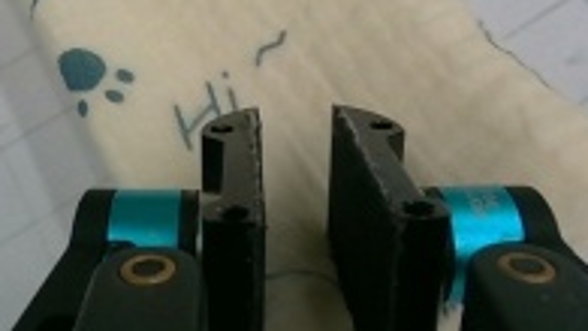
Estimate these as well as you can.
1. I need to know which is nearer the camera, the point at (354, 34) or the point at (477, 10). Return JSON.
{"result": "point at (354, 34)"}
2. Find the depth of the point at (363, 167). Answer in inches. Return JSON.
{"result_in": 3.4}
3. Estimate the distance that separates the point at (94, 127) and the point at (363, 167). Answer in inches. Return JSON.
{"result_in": 2.6}
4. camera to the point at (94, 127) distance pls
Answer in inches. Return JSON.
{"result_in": 5.1}
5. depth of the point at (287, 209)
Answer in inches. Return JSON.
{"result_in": 4.2}
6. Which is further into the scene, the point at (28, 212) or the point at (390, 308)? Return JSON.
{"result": "point at (28, 212)"}
